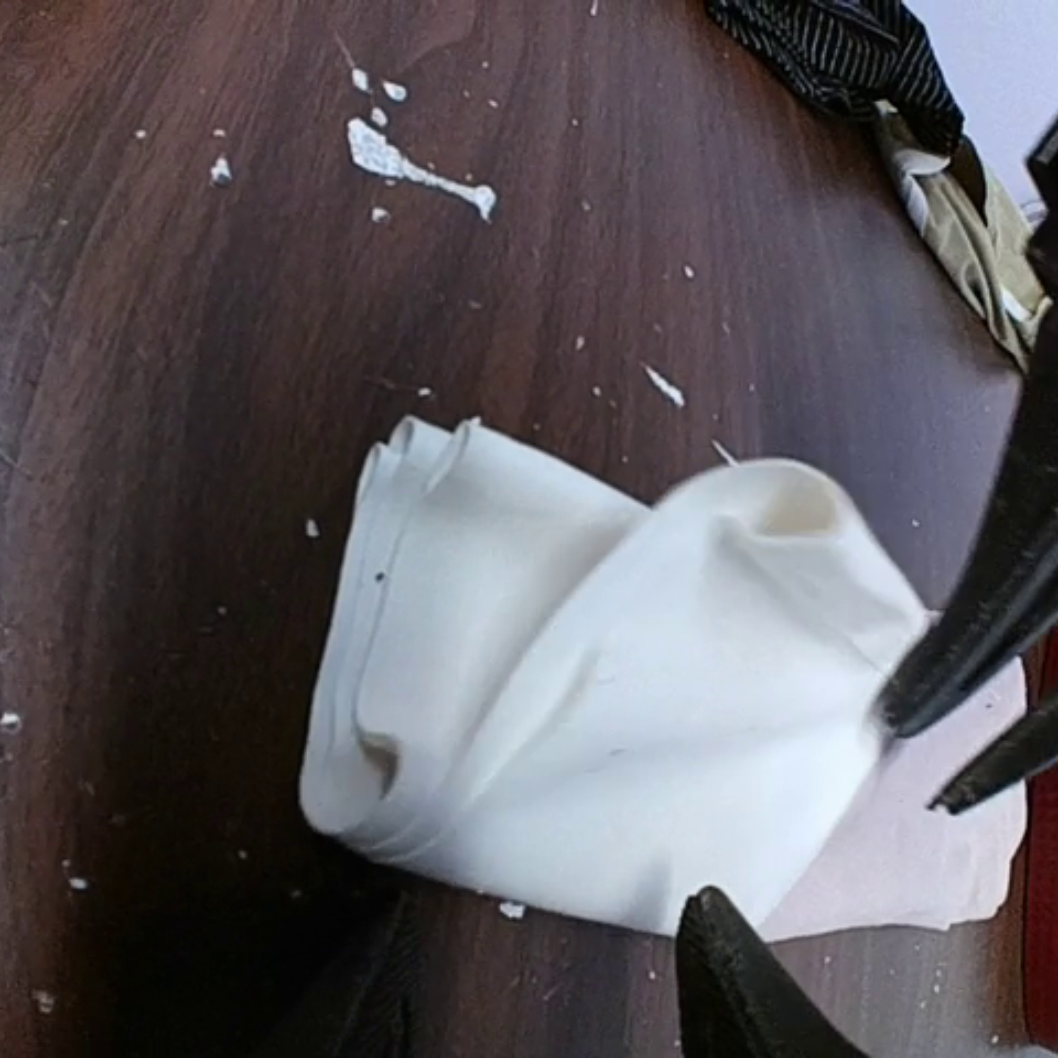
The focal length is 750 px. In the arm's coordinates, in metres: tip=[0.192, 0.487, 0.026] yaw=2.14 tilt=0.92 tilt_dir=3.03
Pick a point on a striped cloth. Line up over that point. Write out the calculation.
Striped cloth: at (847, 56)
Spot straight below the gripper: (497, 911)
Gap right in the picture ≈ 0.156 m
Gap up in the picture ≈ 0.274 m
Picture right, in the arm's axes = (cos(yaw), sin(yaw)) = (cos(2.14), sin(2.14)) = (-0.539, 0.842)
Picture up, in the arm's axes = (-sin(yaw), cos(yaw)) = (-0.842, -0.539)
Move = gap right × picture right + gap up × picture up = 0.156 × (-0.539, 0.842) + 0.274 × (-0.842, -0.539) = (-0.315, -0.016) m
New position = tip + move = (0.192, 0.487) + (-0.315, -0.016) = (-0.123, 0.471) m
Length of the move = √((-0.315)² + (-0.016)²) = 0.315 m
Already lined up (within 0.02 m)? 0.315 ≥ 0.02, so no
